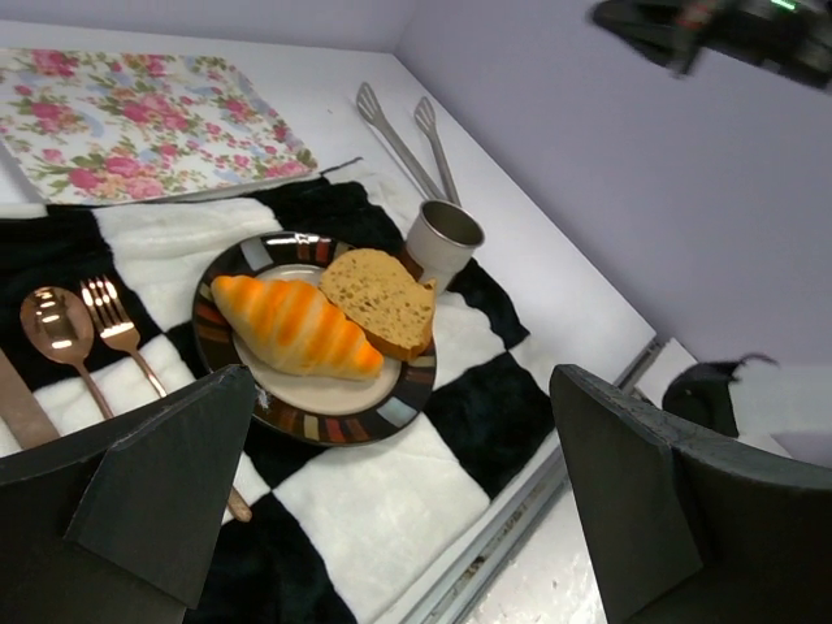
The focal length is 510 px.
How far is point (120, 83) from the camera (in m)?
0.54
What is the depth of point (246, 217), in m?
0.48
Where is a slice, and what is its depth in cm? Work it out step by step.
Pixel: (377, 298)
Endpoints: (341, 253), (431, 342)
Span in the image = sqrt((431 - 341)^2 + (342 - 253)^2) = 127 px
True span ≈ 12.1 cm
Distance = focal length * true span / span in the image = 510 * 12.1 / 127 = 48.6 cm
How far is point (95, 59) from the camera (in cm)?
54.6
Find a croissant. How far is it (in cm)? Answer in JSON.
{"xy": [297, 325], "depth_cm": 39.6}
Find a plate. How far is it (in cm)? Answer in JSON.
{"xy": [325, 419], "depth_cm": 40.6}
